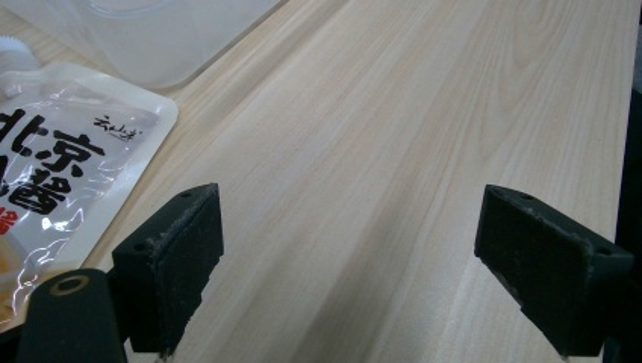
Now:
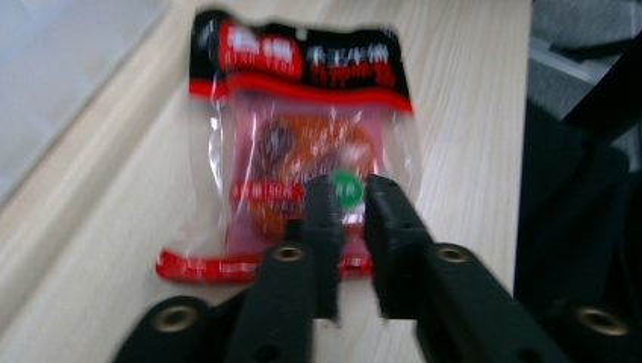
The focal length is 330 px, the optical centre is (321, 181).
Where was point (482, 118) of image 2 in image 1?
[595, 48]
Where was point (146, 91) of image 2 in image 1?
out of view
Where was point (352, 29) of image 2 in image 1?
out of view
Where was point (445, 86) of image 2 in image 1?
[564, 23]
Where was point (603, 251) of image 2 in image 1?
out of view
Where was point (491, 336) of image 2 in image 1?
on the gripper
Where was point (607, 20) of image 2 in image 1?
out of view
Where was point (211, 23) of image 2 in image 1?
out of view
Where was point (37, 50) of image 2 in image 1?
out of view
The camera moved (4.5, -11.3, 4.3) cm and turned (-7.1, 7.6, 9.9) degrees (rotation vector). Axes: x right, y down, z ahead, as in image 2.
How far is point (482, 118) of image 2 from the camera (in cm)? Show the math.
Same point in image 1: (595, 48)
Lens distortion: small
With the camera's turn undone = (595, 48) rotated by (7.1, -7.6, -9.9) degrees = (514, -29)
Shift in y = -29 - 118 = -147 px
Pixels from centre = -29 - 181 = -210 px
Depth = (focal length * move down - pixels from centre * move ahead) / shift = (330 * (-11.3) - (-210) * 4.3) / (-147) = (-3729 - (-903)) / (-147) = -2826 / (-147) = 19.2 cm
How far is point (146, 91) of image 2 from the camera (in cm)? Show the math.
Same point in image 1: out of view, so can't triangulate
Estimated depth ≈ 16.4 cm
